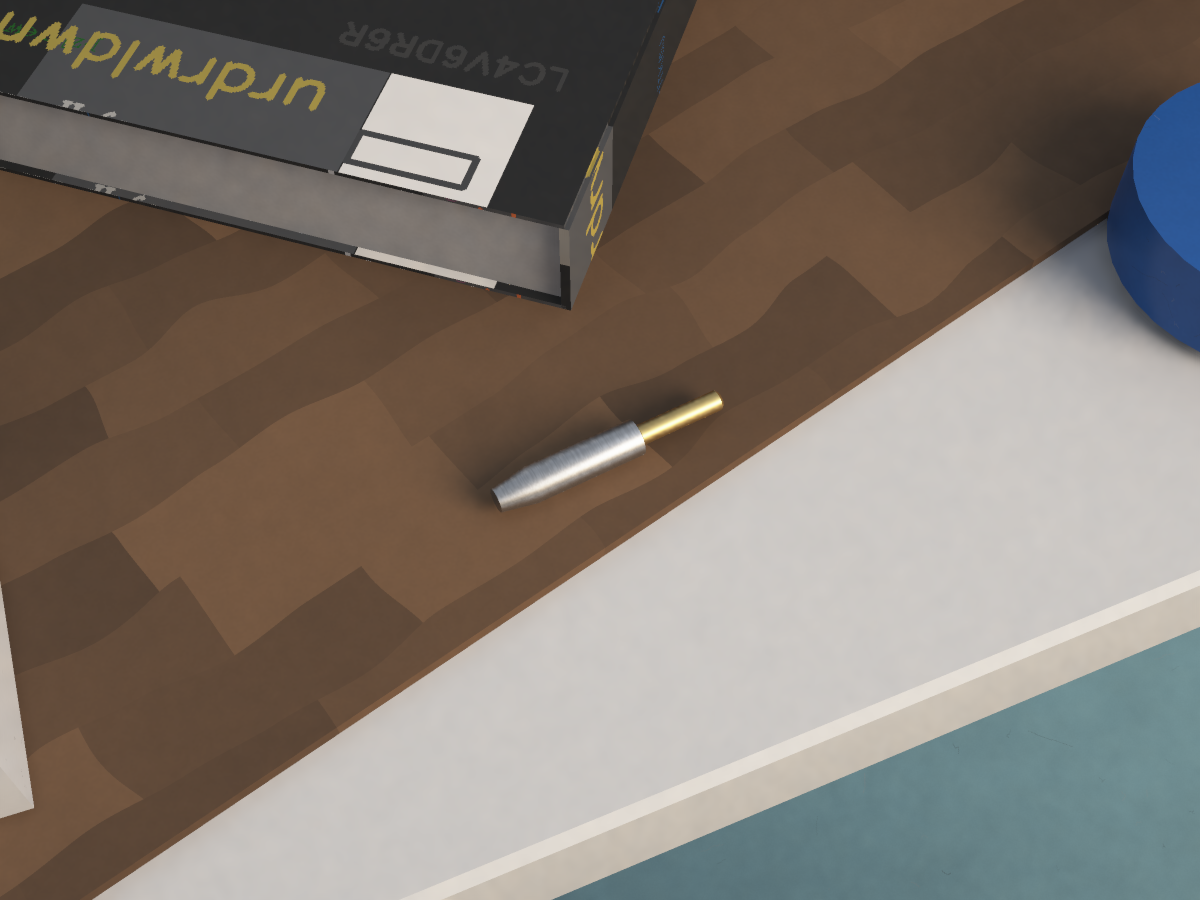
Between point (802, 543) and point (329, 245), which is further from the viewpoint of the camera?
point (329, 245)

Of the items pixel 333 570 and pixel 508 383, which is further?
pixel 508 383

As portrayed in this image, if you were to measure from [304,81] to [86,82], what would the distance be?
4.3 cm

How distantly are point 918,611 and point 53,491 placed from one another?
15.9 centimetres

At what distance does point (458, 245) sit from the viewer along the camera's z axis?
312 millimetres

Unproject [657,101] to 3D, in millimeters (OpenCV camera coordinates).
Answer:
(13, -76, 347)

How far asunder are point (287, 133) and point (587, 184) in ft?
0.195

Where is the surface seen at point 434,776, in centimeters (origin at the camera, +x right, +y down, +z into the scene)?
(-2.8, 5.4, 26.5)

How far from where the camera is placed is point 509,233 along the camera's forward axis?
11.98 inches

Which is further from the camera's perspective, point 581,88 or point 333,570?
point 581,88

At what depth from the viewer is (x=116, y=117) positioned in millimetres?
309

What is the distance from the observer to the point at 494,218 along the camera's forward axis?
0.991ft

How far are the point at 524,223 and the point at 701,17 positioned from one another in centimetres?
9.1

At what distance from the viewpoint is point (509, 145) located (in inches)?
12.03

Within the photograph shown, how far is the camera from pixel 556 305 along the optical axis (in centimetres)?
31.5

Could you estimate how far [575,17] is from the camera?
1.066 ft

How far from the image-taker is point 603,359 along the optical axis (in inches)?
12.15
